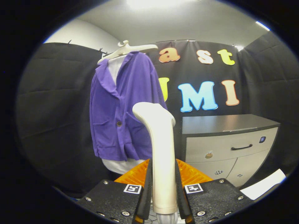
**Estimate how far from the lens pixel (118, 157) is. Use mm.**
407 mm

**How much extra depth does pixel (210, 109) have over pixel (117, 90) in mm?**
368 mm

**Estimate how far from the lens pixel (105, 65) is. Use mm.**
451 mm

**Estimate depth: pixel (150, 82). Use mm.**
414 mm

